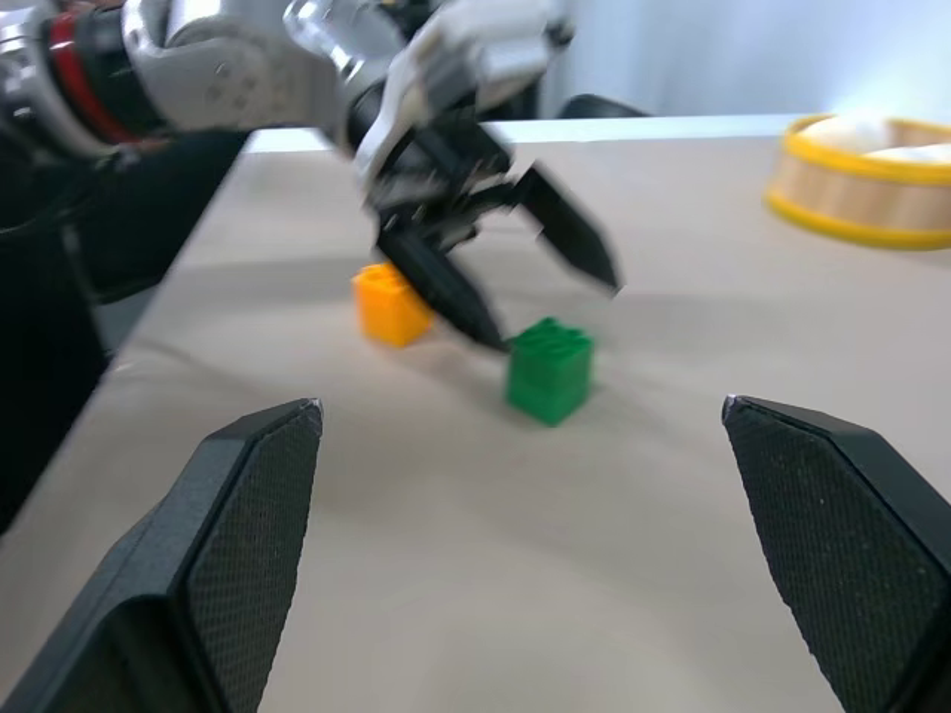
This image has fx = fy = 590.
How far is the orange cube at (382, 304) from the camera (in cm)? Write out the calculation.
Actual span ≈ 4.5 cm
Endpoints: (358, 275), (412, 340)
Span in the image = √((412 − 358)² + (340 − 275)²) = 85 px
Distance from the camera = focal length × actual span ÷ span in the image = 590 × 4.5 ÷ 85 = 31.2 cm
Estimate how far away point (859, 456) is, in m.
0.072
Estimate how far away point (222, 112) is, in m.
0.276
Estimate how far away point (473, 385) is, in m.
0.293
